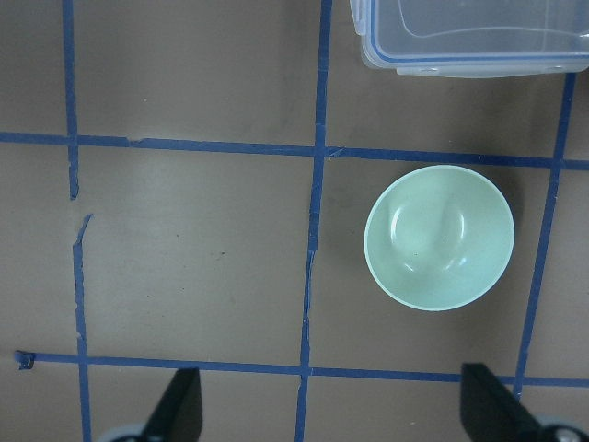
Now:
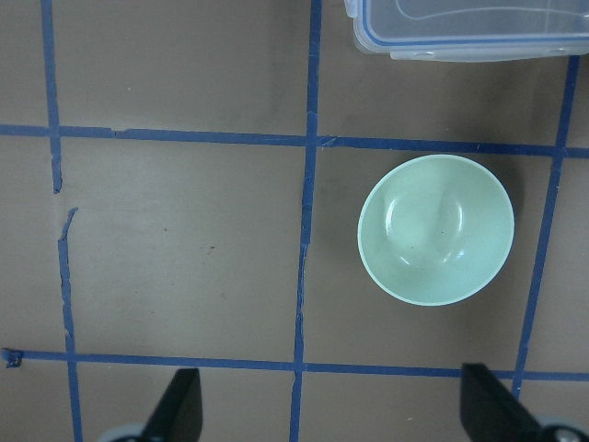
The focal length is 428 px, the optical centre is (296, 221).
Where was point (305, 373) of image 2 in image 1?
[310, 377]
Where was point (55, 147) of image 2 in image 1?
[73, 156]
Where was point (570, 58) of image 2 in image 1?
[567, 75]
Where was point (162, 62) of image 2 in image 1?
[178, 75]
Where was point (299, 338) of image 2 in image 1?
[305, 342]
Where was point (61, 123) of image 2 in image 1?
[79, 133]
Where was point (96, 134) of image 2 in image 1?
[112, 143]
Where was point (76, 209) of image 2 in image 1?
[92, 215]
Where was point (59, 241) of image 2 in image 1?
[74, 246]
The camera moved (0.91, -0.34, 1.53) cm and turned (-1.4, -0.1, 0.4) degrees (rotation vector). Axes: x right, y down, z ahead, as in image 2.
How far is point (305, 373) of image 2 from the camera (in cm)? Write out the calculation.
Same point in image 1: (310, 377)
Lens distortion: small
Without the rotation = (310, 377) rotated by (1.4, 0.1, -0.4) degrees = (312, 365)
Parallax in y = 365 - 373 = -8 px, too small to triangulate
Depth by eye ≈ 46.5 cm
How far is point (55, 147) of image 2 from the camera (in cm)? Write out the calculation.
Same point in image 1: (73, 156)
Lens distortion: small
Without the rotation = (73, 156) rotated by (1.4, 0.1, -0.4) degrees = (73, 147)
Parallax in x = 73 - 55 = 18 px
Pixels from centre = 73 - 296 = -223 px
Depth = (focal length * move right - pixels from centre * move ahead) / parallax = (428 * 0.91 - (-223) * 1.53) / 18 = (389.48 - (-341.19)) / 18 = 730.67 / 18 = 40.6 cm
